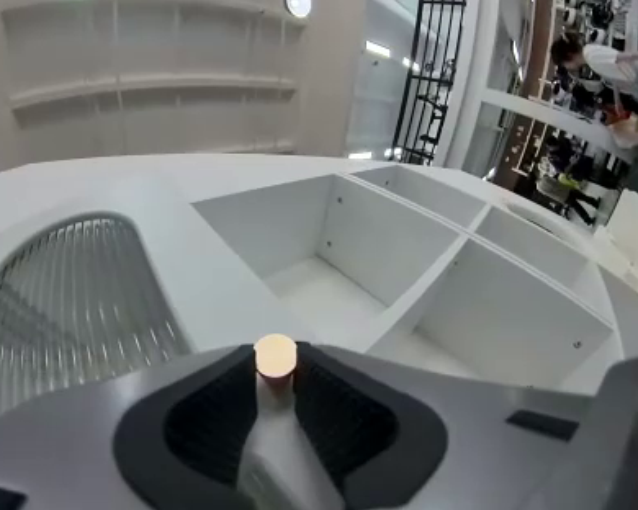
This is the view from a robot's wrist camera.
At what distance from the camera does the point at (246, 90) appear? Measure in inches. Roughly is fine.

152in.

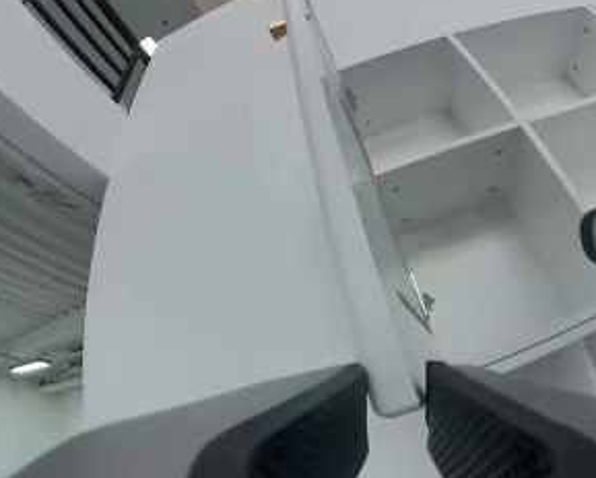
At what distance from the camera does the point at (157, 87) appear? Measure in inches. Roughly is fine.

65in.

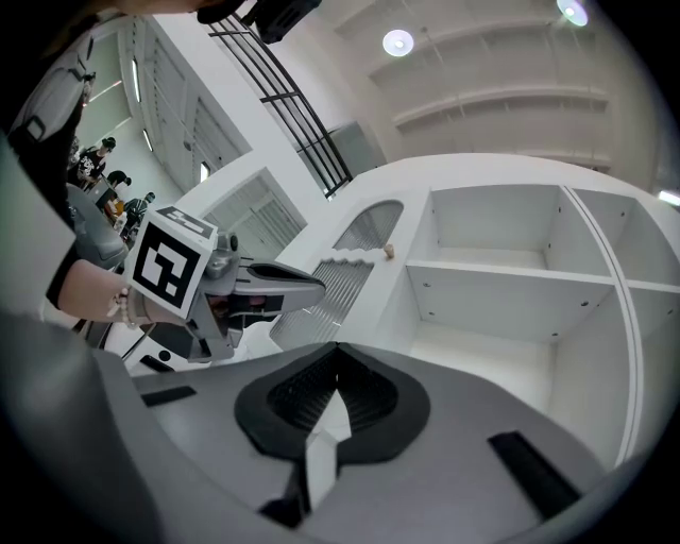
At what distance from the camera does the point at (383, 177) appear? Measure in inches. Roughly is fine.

65in.

